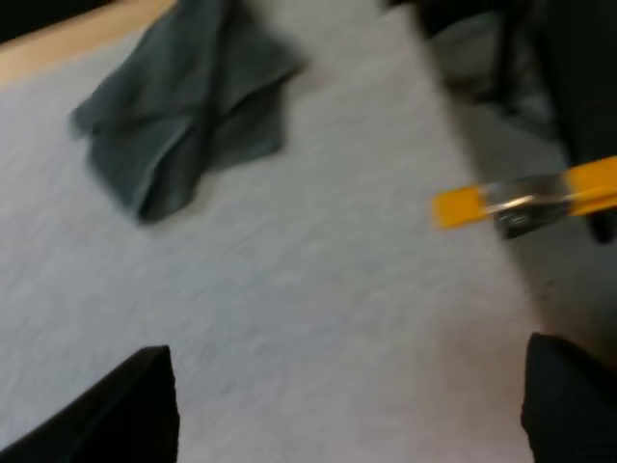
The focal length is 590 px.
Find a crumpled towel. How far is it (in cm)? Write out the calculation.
Pixel: (182, 107)
Endpoints: (115, 196), (266, 31)
Apparent span = √((266 − 115)² + (196 − 31)²) = 224 px
True span ≈ 19.8 cm
Distance = focal length × true span ÷ apparent span = 590 × 19.8 ÷ 224 = 52.2 cm
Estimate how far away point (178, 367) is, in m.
0.428
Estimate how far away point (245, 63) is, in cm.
51.4
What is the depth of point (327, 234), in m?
0.453
